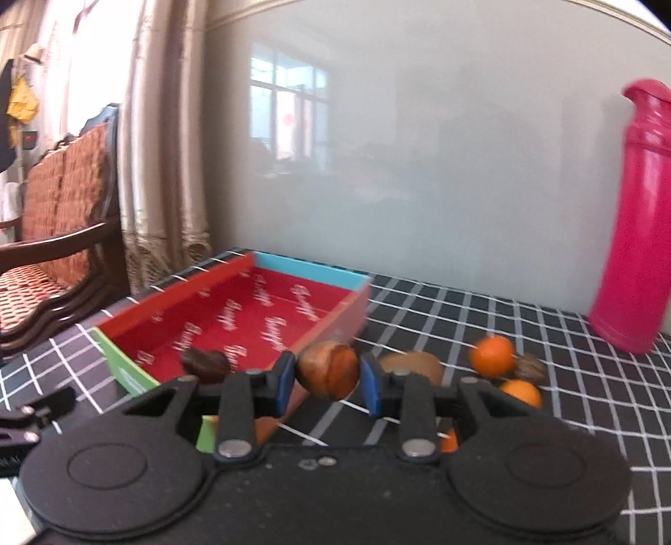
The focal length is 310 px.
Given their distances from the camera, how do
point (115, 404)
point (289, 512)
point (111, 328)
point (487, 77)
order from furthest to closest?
point (487, 77) → point (111, 328) → point (115, 404) → point (289, 512)

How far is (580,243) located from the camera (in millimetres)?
376

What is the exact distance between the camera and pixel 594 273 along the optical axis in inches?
14.75

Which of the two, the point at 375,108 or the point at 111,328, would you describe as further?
the point at 375,108

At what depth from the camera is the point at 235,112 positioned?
22.97 inches

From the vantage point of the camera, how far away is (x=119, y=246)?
0.661m

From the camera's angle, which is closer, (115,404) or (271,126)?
(115,404)

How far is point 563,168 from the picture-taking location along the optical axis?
0.354 metres

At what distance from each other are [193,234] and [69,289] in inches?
15.55

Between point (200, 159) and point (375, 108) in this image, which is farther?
point (200, 159)

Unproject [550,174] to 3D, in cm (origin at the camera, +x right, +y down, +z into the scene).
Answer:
(34.0, -16.9, 36.9)

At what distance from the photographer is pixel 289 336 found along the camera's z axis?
337 mm

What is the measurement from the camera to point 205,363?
239 millimetres

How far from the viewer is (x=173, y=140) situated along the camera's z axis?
574 millimetres

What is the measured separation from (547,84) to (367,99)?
0.310 metres

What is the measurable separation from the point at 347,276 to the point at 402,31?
428 mm

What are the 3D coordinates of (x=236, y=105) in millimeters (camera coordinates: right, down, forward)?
(-201, -388, 575)

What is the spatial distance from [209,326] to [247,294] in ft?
0.277

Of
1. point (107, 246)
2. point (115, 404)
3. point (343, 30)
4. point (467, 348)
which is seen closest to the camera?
point (115, 404)

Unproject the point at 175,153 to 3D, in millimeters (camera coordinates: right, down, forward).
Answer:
(-340, -289, 587)

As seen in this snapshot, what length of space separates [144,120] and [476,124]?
2.059 ft

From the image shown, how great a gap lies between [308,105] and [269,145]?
0.381ft

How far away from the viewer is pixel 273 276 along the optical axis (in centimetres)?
41.7
